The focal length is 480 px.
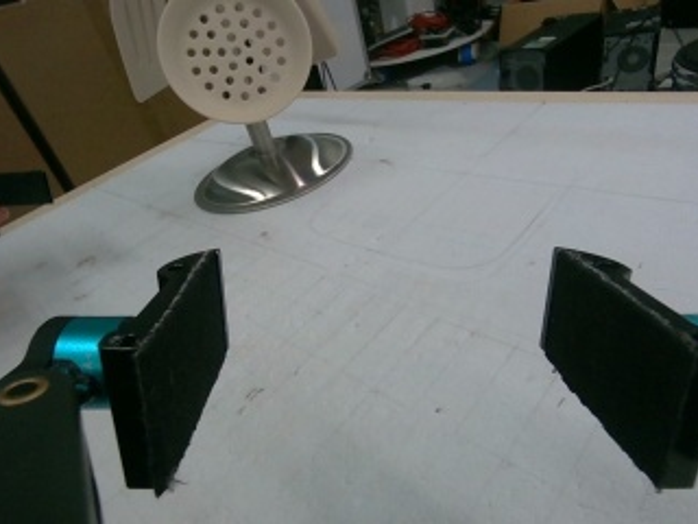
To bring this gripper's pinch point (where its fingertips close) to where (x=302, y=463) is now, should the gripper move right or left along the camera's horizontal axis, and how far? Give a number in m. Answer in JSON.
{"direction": "left", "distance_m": 0.024}

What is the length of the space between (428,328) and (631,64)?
166.4cm

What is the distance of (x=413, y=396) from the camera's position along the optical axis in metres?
0.193

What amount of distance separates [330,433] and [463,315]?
8.2 cm

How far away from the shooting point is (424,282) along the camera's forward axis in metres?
0.249

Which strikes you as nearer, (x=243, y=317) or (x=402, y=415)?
(x=402, y=415)

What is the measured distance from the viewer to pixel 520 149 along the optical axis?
13.49 inches

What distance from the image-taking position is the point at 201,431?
0.205 metres

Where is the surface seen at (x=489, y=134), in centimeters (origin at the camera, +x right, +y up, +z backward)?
(11.0, 10.1, -37.6)

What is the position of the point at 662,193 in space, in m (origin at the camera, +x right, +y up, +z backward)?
(0.169, 0.037, -0.259)

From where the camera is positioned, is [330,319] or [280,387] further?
[330,319]

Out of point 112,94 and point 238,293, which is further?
point 112,94

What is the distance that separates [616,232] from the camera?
0.244m

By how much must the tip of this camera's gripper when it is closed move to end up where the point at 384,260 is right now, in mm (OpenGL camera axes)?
(15, 7, -160)

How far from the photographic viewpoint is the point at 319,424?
0.635ft

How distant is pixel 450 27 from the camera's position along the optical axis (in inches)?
108.90

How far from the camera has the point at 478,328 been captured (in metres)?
0.215

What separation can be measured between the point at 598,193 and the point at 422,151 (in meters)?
0.145

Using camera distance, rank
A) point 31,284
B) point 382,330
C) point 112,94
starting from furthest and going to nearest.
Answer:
point 112,94 → point 31,284 → point 382,330

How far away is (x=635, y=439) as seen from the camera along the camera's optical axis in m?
0.074

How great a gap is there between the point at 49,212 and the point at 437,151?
0.410 meters

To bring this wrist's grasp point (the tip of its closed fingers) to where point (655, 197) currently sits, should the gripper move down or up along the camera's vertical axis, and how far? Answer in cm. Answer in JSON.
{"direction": "up", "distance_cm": 4.1}

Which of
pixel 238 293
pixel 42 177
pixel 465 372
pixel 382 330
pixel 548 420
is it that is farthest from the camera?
pixel 42 177

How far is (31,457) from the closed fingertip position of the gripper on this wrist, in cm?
7.7

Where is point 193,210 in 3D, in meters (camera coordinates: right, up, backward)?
(-0.134, 0.044, -0.402)

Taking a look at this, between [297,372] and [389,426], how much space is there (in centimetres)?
5.4

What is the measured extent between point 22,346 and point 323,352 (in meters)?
0.210
